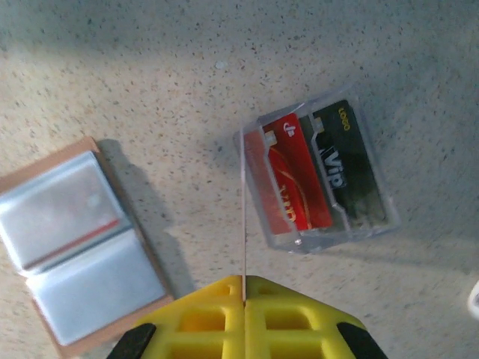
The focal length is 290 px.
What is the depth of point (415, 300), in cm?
25.7
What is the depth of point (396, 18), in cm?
25.7
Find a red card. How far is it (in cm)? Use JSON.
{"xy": [304, 203], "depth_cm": 21.4}
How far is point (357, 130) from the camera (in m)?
0.194
